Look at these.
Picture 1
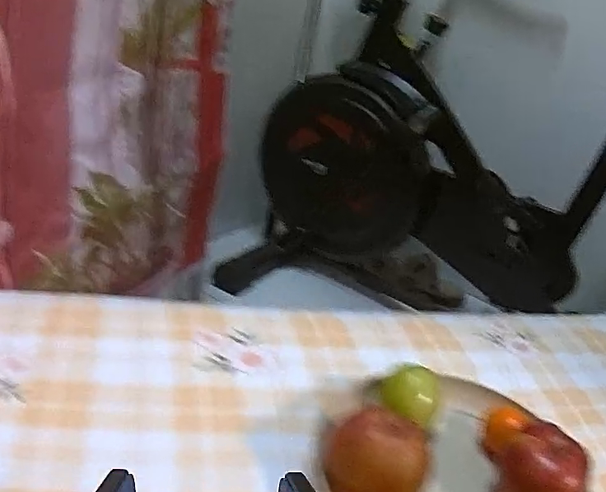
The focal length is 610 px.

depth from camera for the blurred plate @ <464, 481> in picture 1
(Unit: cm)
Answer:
Somewhere near 38.4 centimeters.
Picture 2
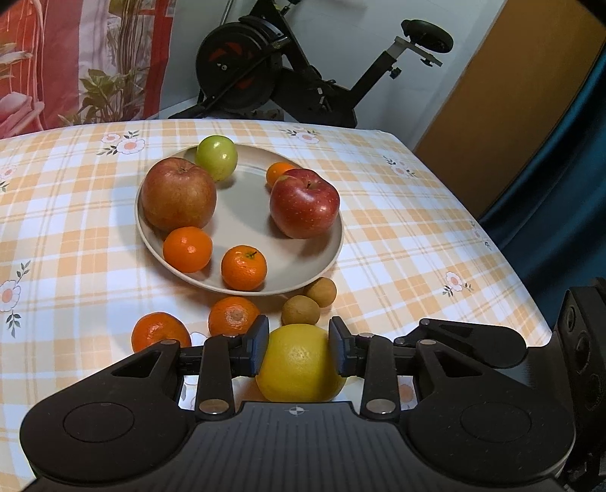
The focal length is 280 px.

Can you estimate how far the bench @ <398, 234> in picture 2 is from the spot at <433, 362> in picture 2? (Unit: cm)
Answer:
Estimated: 28.2 centimeters.
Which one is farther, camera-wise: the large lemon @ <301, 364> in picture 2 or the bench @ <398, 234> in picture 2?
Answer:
My answer is the bench.
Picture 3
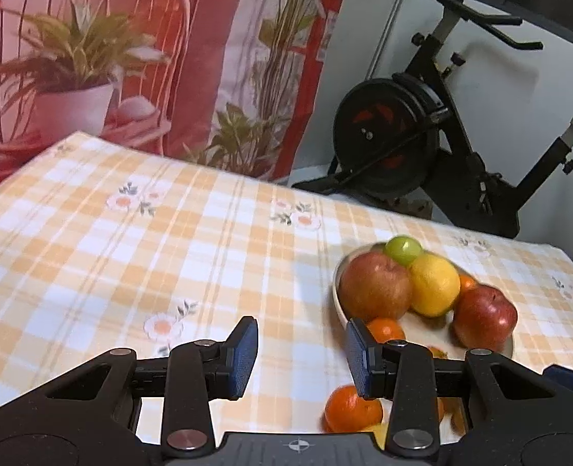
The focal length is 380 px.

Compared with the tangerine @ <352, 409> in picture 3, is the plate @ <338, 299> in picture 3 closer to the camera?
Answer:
no
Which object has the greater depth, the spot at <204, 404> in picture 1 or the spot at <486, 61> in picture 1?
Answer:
the spot at <486, 61> in picture 1
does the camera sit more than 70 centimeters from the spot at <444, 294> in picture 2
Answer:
no
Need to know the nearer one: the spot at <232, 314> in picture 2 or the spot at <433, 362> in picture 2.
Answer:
That would be the spot at <433, 362> in picture 2.
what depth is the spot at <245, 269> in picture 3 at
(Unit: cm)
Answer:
Depth: 36.4 centimeters.
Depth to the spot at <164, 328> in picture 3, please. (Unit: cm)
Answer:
That's 28.3 centimeters.
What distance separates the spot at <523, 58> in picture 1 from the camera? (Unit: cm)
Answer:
Close to 144.7 centimeters.
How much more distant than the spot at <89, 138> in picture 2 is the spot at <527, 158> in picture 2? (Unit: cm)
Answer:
The spot at <527, 158> in picture 2 is 32.1 centimeters farther back.
